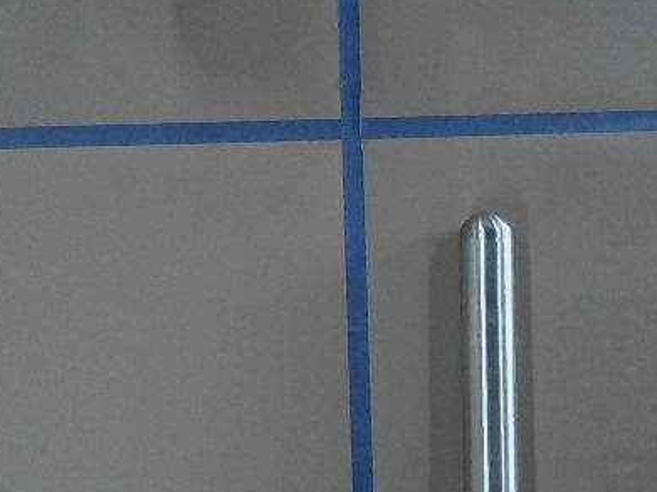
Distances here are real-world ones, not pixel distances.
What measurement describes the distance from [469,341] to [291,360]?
3.22 inches

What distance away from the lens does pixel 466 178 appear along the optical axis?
366 millimetres

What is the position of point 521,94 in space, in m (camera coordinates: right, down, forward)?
(0.090, -0.070, 0.368)

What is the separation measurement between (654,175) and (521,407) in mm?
125

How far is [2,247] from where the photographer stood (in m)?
0.353

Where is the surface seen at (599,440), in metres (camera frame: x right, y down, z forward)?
(0.127, 0.092, 0.368)

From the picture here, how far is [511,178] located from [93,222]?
19.4 centimetres

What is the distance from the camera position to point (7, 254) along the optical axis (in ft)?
1.160

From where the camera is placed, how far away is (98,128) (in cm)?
35.7

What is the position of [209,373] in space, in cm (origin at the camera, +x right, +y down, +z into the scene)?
(-5.5, 5.9, 35.8)

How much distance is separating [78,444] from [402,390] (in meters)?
0.151

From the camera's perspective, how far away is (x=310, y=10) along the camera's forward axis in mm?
363

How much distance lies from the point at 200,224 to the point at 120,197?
39 mm

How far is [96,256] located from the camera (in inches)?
14.01

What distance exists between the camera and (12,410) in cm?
35.3

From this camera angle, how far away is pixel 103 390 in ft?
1.165

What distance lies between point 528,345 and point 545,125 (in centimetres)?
10.3

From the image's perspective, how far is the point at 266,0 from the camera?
0.362m
